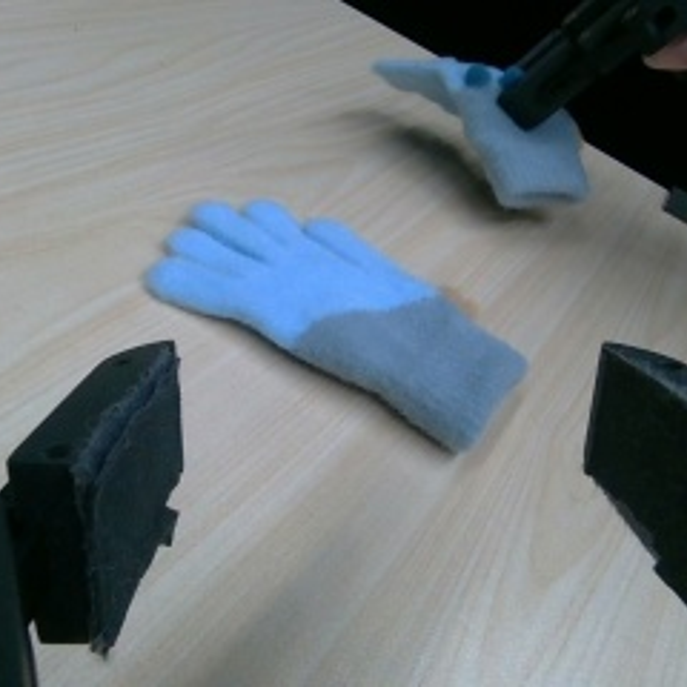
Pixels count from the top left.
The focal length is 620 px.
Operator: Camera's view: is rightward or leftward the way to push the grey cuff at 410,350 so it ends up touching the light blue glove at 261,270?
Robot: leftward
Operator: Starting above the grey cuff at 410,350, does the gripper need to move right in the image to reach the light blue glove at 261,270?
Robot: no
